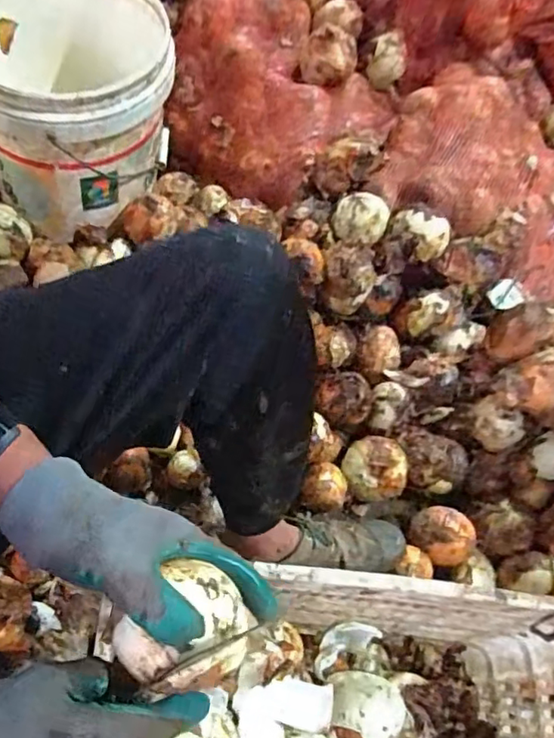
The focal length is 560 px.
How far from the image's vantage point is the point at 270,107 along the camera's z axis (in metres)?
1.196

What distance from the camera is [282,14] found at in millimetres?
1208

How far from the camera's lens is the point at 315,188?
1052mm

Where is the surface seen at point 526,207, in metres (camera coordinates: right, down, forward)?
(0.366, -0.225, 1.088)

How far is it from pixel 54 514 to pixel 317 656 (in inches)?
19.81

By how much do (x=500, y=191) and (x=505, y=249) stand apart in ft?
0.387

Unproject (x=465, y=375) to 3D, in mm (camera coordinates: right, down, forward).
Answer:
(282, 31, 1014)

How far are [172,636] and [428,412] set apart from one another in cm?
73.5

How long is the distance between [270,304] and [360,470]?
1.635 ft

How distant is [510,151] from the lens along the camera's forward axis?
1154 mm

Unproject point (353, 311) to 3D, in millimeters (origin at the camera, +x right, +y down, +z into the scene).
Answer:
(98, -68, 941)

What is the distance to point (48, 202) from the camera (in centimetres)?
91.9

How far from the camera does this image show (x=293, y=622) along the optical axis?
708 mm

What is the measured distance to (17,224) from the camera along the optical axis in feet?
2.979

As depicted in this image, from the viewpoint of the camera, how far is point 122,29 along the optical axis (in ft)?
3.155

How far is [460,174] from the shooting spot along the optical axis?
1052 millimetres

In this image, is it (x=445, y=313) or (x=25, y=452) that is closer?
(x=25, y=452)

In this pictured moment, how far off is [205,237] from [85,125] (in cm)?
43.4

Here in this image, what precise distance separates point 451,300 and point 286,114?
47.2 cm
